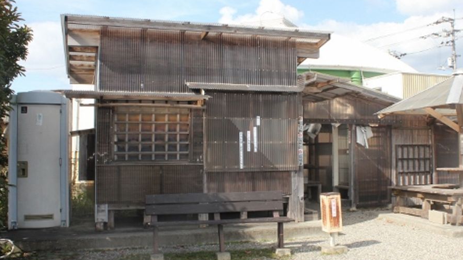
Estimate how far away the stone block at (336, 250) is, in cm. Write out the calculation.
Edges: (321, 250), (348, 249)
True span: about 40.8 cm
Apparent span = sqrt((348 - 321)^2 + (250 - 249)^2) = 27 px
Focal length: about 530 px
Depth = focal length * true span / apparent span = 530 * 40.8 / 27 = 800.9 cm
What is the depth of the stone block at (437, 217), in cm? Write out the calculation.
Edges: (428, 217), (446, 217)
True span: about 35.4 cm
Apparent span = 446 - 428 = 18 px
Depth = focal length * true span / apparent span = 530 * 35.4 / 18 = 1042.3 cm
